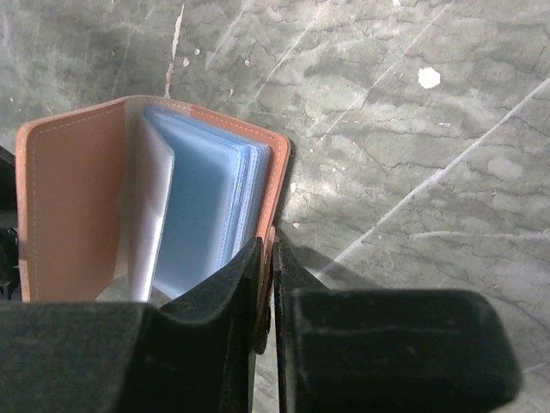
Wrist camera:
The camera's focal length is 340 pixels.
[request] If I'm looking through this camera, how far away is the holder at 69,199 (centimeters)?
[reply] The depth is 14.0 centimeters.
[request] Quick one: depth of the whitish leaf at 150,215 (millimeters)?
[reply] It's 162 millimeters away.
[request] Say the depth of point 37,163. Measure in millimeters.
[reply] Estimated at 121 millimeters.
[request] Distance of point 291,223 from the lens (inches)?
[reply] 6.2 inches.
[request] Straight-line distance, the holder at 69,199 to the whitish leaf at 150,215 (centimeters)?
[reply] The distance is about 3.5 centimeters.
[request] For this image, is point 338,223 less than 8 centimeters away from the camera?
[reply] No
